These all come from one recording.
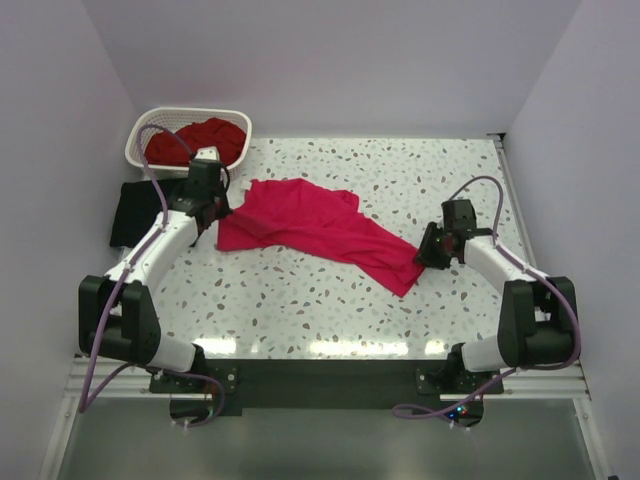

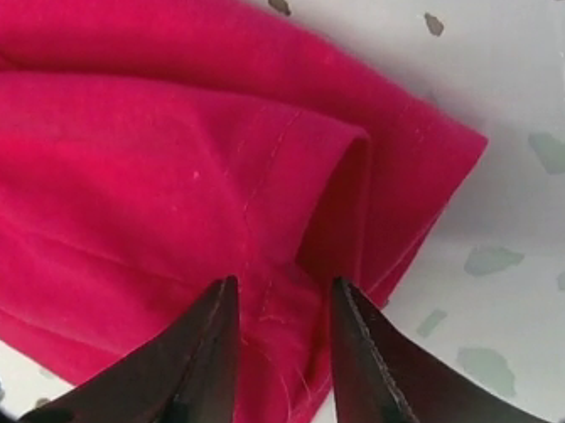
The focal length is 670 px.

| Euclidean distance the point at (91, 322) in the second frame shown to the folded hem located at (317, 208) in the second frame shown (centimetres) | 7 |
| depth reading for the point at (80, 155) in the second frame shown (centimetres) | 16 |
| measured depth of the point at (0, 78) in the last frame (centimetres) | 16 |
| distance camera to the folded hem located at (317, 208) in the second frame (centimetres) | 15 |
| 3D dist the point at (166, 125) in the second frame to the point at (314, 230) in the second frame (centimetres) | 4 |
